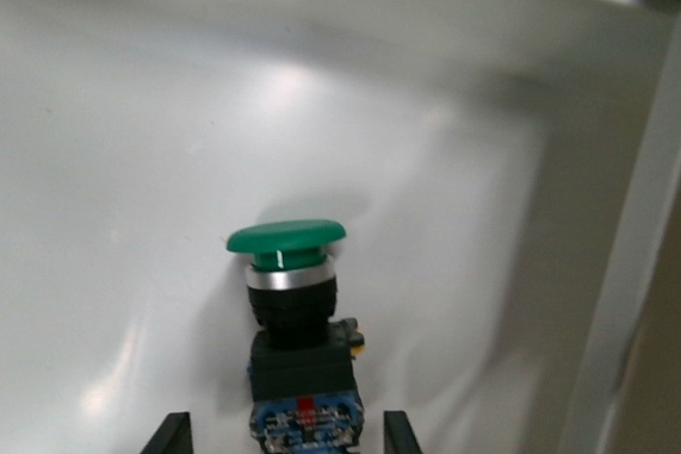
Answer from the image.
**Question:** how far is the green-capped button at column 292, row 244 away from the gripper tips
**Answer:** I'd put it at 6.8 centimeters.

